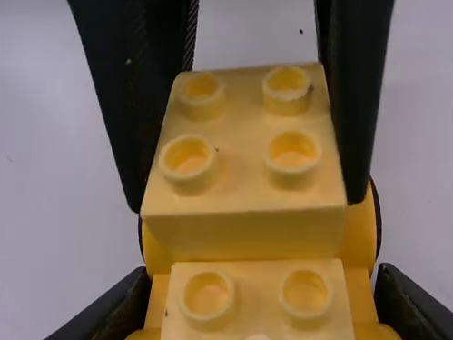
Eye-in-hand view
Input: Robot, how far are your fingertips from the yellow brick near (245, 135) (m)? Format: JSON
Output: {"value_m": 0.049}
